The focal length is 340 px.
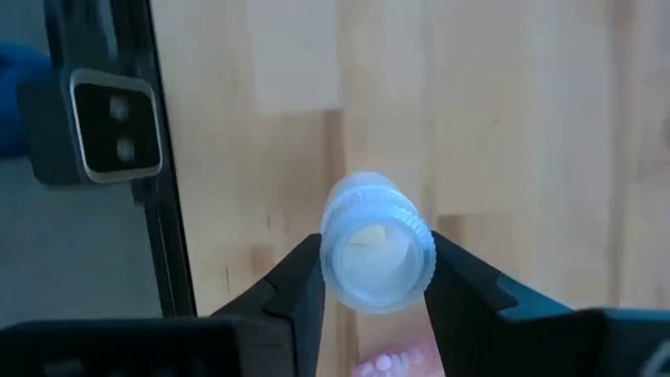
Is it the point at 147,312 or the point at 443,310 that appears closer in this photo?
the point at 443,310

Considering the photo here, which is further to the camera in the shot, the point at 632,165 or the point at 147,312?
the point at 147,312

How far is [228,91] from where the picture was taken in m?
0.174

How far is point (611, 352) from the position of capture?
0.038 metres

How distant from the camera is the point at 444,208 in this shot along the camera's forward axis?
0.169m

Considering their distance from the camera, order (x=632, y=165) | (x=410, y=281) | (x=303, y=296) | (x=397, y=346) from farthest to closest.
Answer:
1. (x=397, y=346)
2. (x=632, y=165)
3. (x=410, y=281)
4. (x=303, y=296)

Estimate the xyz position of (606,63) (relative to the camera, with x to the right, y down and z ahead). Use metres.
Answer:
(0.118, -0.056, 0.149)

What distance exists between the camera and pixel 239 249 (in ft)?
0.615

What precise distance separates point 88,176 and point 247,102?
7.7 centimetres

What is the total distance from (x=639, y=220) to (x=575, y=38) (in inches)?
3.55

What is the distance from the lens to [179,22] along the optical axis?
0.563 ft

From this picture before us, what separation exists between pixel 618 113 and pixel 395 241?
0.135 metres

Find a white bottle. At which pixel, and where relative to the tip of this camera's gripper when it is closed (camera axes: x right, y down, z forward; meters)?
(374,243), offset (-0.002, -0.004, -0.016)

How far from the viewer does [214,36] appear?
0.170 meters

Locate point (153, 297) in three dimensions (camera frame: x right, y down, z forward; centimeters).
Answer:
(-11.2, 6.5, 20.0)

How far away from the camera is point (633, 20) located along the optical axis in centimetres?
14.5

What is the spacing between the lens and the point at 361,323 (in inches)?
7.26

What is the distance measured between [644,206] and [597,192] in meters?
0.022
